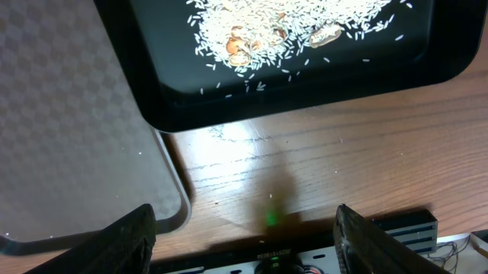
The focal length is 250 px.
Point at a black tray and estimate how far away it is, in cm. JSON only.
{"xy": [305, 84], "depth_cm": 23.7}
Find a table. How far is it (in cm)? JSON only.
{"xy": [320, 167], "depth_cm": 28.6}
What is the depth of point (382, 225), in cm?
31.4
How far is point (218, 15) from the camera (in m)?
0.209
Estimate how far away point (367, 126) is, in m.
0.261
